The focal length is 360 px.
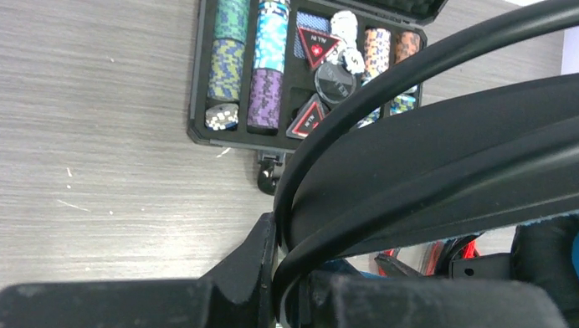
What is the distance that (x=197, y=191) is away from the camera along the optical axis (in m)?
0.48

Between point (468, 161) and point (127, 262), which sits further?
point (127, 262)

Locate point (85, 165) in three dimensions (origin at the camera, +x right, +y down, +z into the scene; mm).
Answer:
(-246, 2, 436)

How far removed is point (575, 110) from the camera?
2.93 inches

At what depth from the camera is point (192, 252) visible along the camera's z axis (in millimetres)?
479

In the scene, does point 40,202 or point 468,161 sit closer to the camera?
point 468,161

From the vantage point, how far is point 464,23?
65.1 centimetres

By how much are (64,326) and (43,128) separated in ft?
1.56

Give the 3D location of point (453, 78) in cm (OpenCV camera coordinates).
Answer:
(28.8, -15.1, 63.9)

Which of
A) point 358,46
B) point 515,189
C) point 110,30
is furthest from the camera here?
point 358,46

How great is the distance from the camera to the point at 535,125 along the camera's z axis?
76 mm

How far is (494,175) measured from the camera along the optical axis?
2.50 inches

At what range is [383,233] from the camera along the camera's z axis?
0.08m

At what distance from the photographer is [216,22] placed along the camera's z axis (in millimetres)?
437

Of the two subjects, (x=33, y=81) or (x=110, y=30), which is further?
(x=110, y=30)

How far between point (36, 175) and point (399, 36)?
50.6 centimetres

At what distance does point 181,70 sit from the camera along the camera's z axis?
18.79 inches

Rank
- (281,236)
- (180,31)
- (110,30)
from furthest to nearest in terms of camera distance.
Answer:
(180,31) > (110,30) > (281,236)

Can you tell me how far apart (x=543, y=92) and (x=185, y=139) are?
0.44 metres

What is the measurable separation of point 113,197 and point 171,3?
0.845 feet

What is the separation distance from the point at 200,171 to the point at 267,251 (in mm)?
401

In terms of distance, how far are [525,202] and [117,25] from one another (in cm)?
49.5

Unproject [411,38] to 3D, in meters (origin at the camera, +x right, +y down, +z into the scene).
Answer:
(0.176, -0.182, 0.528)
